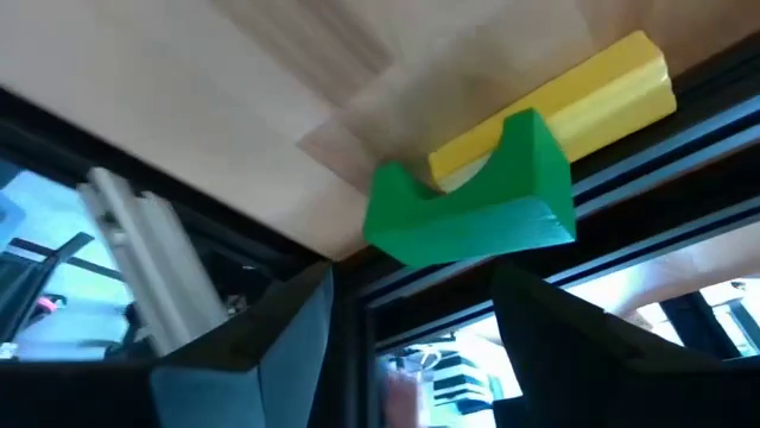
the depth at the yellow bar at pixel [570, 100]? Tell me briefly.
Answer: Roughly 11.5 cm.
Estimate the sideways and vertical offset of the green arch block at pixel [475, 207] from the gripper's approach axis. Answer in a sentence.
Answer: Move 1.5 cm right and 2.1 cm up.
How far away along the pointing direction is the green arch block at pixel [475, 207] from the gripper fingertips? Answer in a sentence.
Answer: It's 0.6 cm.
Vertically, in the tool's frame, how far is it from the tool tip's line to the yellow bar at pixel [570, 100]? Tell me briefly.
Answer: Looks like 4.8 cm up.
